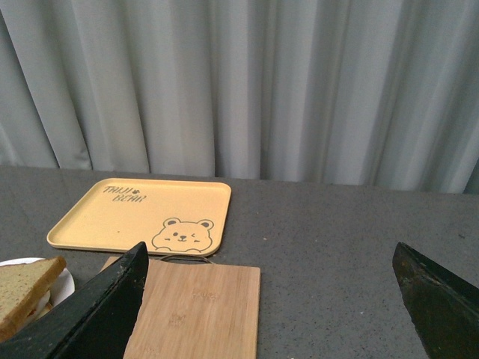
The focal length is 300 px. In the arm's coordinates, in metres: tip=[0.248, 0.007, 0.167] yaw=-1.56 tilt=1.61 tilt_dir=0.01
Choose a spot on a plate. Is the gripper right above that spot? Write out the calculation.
Plate: pixel (62, 288)
Spot straight below the gripper: below the picture
Offset right in the picture ≈ -0.263 m
Offset up in the picture ≈ 0.215 m
Picture right, in the arm's axes = (cos(yaw), sin(yaw)) = (cos(-1.56), sin(-1.56)) = (0.011, -1.000)
Picture up, in the arm's axes = (-sin(yaw), cos(yaw)) = (1.000, 0.011)
Move = offset right × picture right + offset up × picture up = -0.263 × (0.011, -1.000) + 0.215 × (1.000, 0.011) = (0.212, 0.265) m
Goal = tip + move = (0.248, 0.007) + (0.212, 0.265) = (0.460, 0.272) m
Length of the move = √(0.212² + 0.265²) = 0.339 m
Lined up (within 0.02 m)? 0.339 ≥ 0.02, so no
